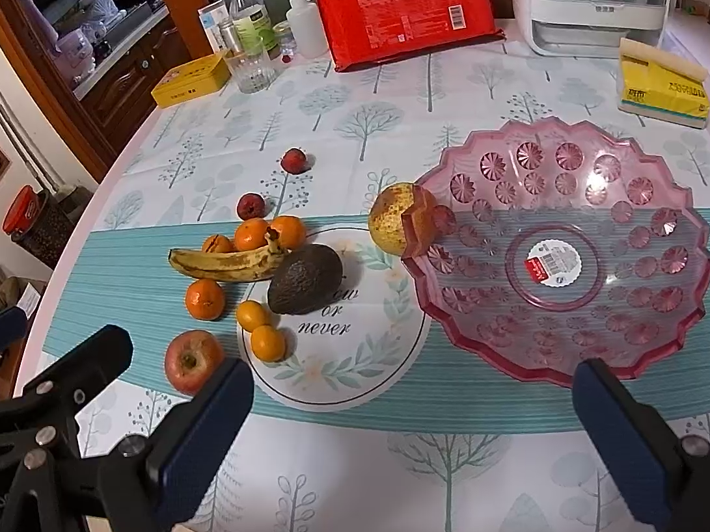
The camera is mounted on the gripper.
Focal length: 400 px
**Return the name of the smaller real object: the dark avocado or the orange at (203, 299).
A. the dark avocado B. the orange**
B

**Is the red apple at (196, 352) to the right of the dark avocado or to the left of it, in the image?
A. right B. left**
B

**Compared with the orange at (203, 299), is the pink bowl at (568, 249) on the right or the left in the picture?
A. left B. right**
B

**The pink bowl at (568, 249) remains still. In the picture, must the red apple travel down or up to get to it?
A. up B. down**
A

